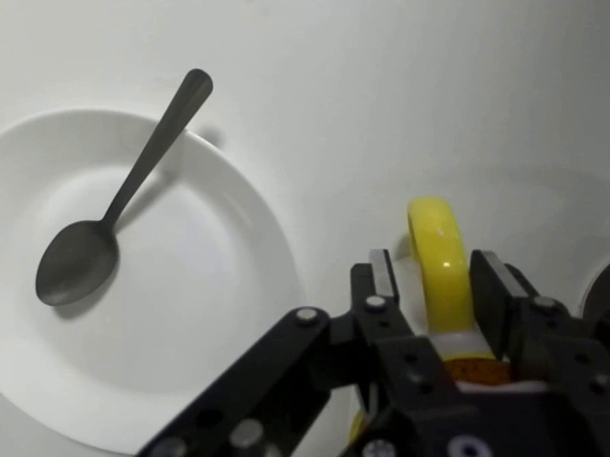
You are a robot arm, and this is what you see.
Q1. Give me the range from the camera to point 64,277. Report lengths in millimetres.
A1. 237 millimetres

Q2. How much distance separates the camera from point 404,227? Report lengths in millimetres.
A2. 225 millimetres

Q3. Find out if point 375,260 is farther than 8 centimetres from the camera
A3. yes

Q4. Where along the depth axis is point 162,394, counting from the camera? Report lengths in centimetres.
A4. 26.7 centimetres

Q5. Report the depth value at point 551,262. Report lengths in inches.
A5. 8.7 inches

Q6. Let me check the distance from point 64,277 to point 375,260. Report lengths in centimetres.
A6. 16.2 centimetres

